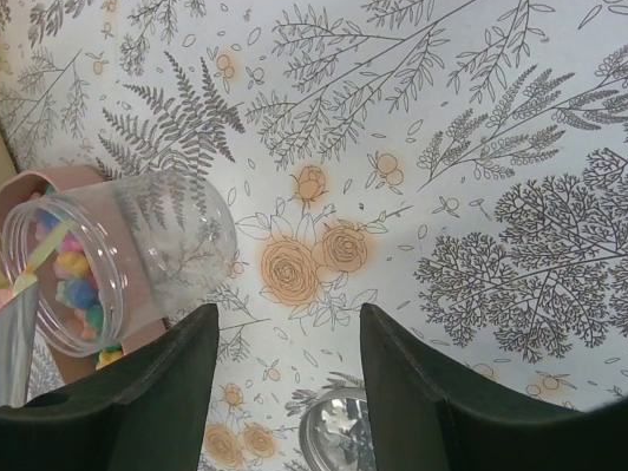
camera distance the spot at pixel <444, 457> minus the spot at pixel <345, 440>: -222 millimetres.
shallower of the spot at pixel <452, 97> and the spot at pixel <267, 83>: The spot at pixel <452, 97>.
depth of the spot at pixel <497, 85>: 199 millimetres.
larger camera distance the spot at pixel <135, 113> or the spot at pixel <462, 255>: The spot at pixel <135, 113>.
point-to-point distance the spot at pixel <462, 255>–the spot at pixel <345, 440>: 144 millimetres.
